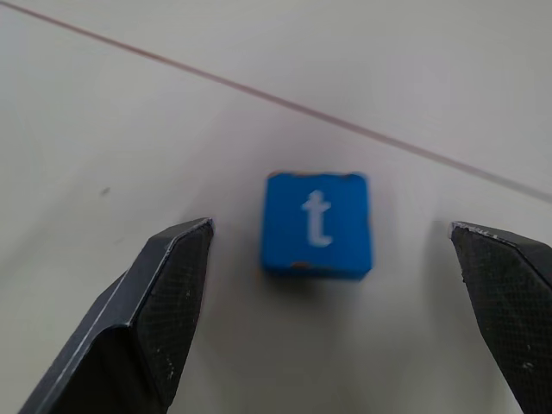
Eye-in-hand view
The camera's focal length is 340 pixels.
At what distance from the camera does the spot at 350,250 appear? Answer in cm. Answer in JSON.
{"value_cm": 9.0}
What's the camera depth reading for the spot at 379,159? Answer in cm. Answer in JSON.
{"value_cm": 12.4}
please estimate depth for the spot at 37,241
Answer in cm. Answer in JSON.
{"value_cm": 10.8}
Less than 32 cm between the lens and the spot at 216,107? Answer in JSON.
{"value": true}
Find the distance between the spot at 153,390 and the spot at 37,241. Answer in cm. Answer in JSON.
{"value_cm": 7.3}
